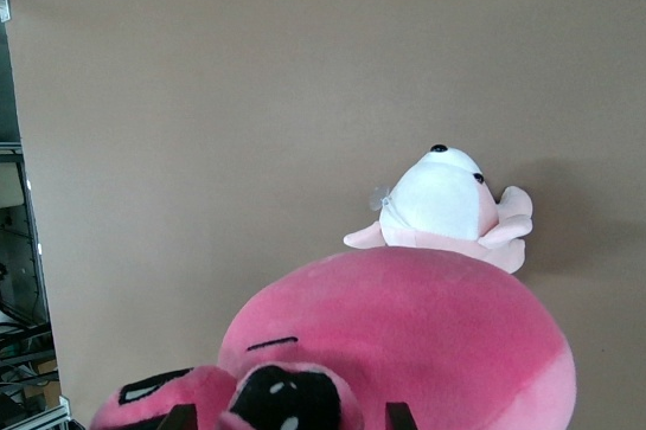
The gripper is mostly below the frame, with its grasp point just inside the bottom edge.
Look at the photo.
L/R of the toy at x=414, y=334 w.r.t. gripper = Right
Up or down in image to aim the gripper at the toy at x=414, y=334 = Up
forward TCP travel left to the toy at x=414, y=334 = 2.1 cm
